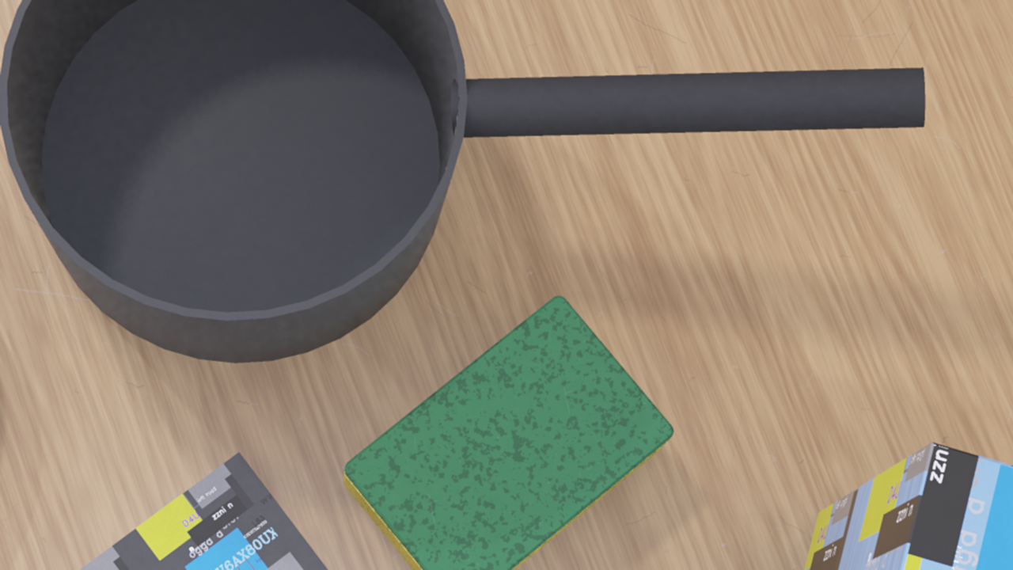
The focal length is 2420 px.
- camera range to pixel (x=461, y=451) (cm): 91.7
- real distance pixel (x=40, y=199) to the sponge at pixel (x=508, y=449) (cm): 20.5
- the pot at pixel (x=310, y=150)–pixel (x=911, y=77) distance (cm): 24.7
- pixel (x=911, y=77) distance from viewpoint (cm): 87.2
- depth to pixel (x=40, y=199) (cm): 93.6
- the pot at pixel (x=310, y=150) depth value (cm): 97.3
- camera range to the sponge at pixel (x=508, y=449) (cm): 91.9
